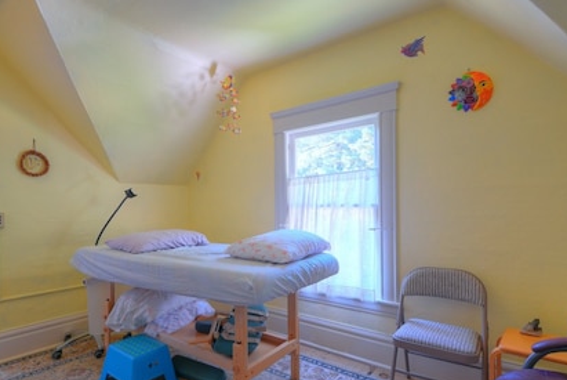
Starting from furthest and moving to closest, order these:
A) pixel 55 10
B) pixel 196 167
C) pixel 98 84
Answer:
1. pixel 196 167
2. pixel 98 84
3. pixel 55 10

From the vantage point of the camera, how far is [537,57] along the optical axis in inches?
84.0

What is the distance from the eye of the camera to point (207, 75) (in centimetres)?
317

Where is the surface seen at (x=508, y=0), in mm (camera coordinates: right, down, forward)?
(1043, -871, 1672)

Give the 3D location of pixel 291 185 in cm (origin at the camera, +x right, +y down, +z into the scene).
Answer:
(6, -2, 311)

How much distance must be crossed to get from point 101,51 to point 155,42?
42 cm

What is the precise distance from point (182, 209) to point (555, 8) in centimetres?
358

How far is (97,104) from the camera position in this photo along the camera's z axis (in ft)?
8.73

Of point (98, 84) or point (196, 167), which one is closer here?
point (98, 84)

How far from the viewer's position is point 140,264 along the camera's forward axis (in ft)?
6.83

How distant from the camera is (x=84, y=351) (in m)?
2.60

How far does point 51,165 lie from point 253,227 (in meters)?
1.95

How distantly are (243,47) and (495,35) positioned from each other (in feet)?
6.02

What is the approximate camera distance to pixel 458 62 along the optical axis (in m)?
2.39

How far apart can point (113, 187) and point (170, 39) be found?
158 cm

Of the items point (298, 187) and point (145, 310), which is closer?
point (145, 310)

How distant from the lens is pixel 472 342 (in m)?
1.88

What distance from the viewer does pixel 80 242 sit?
2979 millimetres

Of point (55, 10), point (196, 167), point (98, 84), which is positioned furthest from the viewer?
point (196, 167)

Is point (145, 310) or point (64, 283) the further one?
point (64, 283)

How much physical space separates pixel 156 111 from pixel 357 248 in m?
2.25

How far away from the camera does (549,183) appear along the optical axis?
6.83 feet

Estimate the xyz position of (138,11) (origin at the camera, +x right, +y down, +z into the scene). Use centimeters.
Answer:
(-103, -123, 231)
